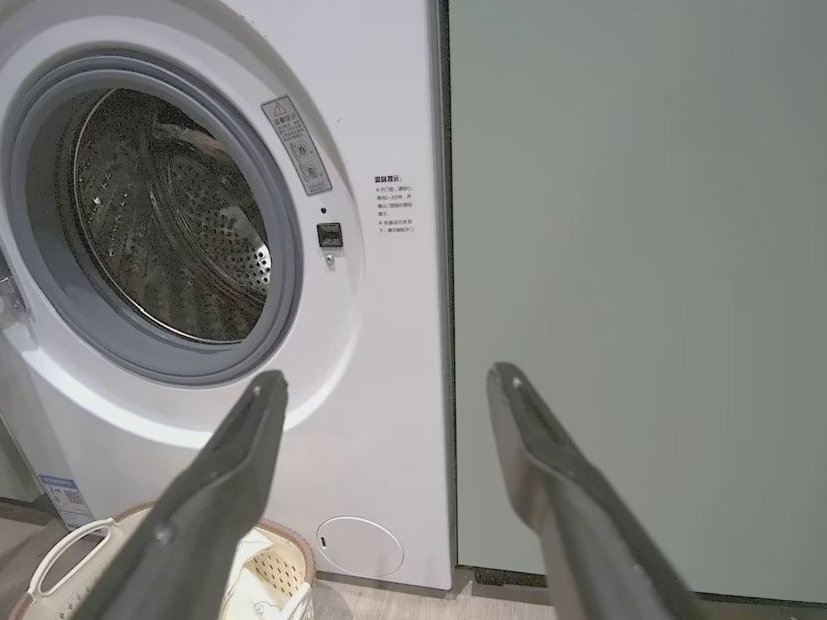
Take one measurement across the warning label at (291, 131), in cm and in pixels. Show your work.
Real size ≈ 8.3 cm
Opposite edges: (275, 99), (323, 191)
Size in the image = √((323 − 275)² + (191 − 99)²) = 104 px
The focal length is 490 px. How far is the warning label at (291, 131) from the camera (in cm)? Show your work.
Distance from the camera = focal length × real size / size in the image = 490 × 8.3 / 104 = 39.1 cm
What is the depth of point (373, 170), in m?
0.39
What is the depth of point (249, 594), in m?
0.49
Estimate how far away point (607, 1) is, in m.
0.31
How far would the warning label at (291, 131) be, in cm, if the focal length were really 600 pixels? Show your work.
Distance from the camera = focal length × real size / size in the image = 600 × 8.3 / 104 = 47.9 cm
